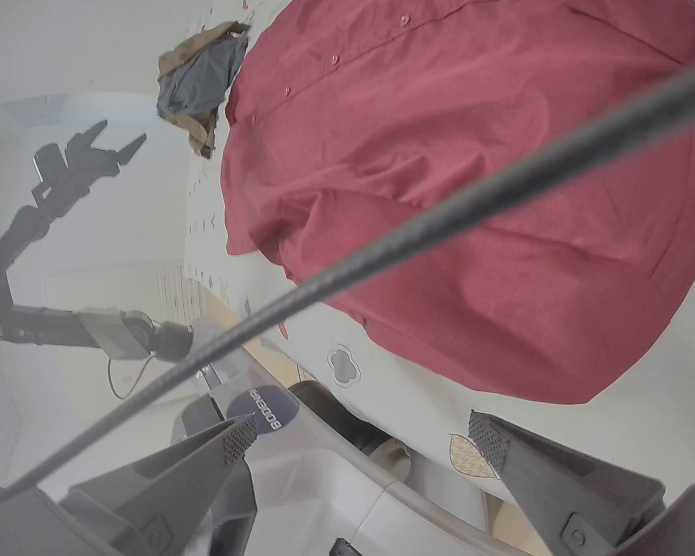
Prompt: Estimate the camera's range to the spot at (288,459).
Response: Around 6.7in

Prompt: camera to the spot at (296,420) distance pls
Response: Around 8.2in

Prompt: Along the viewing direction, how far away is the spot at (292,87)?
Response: Around 10.7in

